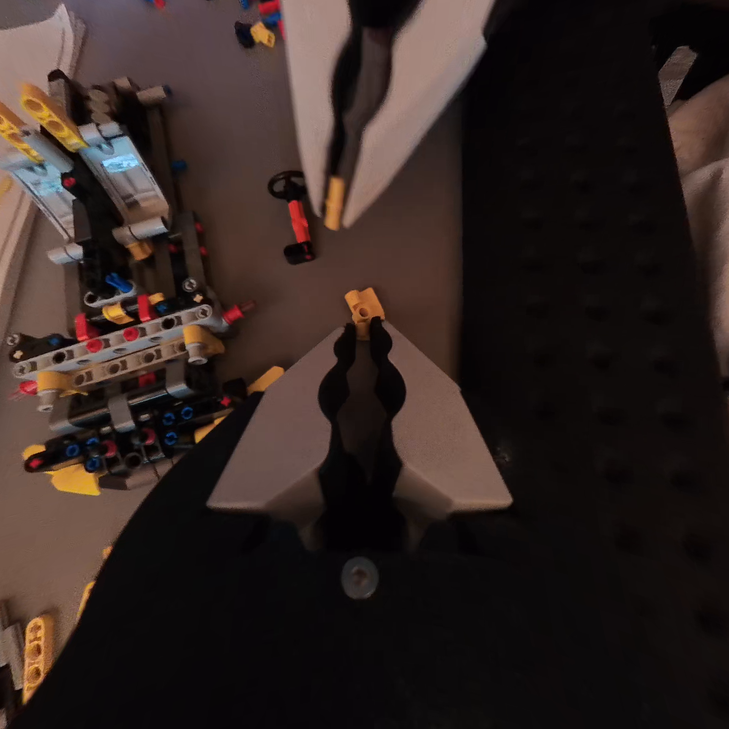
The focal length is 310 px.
(1) Which is nearest the camera out of pixel [255, 217] and pixel [632, 500]?
Solution: pixel [632, 500]
(2) Camera distance of pixel [189, 633]? Report lengths in cm. Just the number.
Solution: 4.4
(3) How far away does pixel [441, 291] sit from the point where this was shot? Report lengths in cm. Just the number.
Solution: 15.8
(4) Estimate how far from the lens pixel [403, 447] is. Report lengths in cm. Just the number.
Solution: 7.7
(5) For this image, determine the depth of pixel [107, 213]. Report lengths in cm. Just the number.
Solution: 14.8
